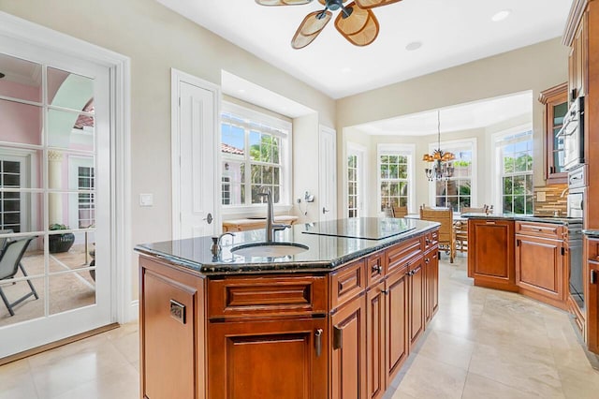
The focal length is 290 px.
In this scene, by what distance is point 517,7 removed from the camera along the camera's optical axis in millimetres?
3016

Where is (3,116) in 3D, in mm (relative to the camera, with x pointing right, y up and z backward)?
(-2099, 587, -2029)

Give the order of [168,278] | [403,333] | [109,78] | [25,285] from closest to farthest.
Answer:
[168,278], [403,333], [25,285], [109,78]

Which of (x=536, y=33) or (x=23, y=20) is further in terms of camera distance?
(x=536, y=33)

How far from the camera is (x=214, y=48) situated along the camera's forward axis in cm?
341

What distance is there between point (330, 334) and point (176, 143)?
8.48 feet

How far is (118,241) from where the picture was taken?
2.54 metres

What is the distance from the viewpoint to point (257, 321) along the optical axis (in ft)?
3.39

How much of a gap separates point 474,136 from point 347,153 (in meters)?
3.05

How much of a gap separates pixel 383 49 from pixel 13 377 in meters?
4.72

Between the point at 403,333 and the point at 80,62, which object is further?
the point at 80,62

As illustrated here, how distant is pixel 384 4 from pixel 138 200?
2.55 m

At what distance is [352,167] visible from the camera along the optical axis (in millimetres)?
6965

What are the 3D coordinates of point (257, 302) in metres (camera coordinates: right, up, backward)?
(-0.15, -0.38, -1.04)

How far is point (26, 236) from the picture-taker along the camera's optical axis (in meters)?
2.12

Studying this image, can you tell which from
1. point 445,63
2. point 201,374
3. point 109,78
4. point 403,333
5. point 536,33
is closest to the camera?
point 201,374

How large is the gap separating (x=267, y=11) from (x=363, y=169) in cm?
486

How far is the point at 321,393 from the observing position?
1.05 metres

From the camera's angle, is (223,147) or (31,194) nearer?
(31,194)

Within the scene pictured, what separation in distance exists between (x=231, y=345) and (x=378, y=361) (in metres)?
0.82

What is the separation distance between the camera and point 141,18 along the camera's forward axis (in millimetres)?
2703

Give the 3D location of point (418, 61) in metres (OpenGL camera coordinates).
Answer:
(1.74, 2.01, -4.18)

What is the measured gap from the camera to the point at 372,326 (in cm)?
137
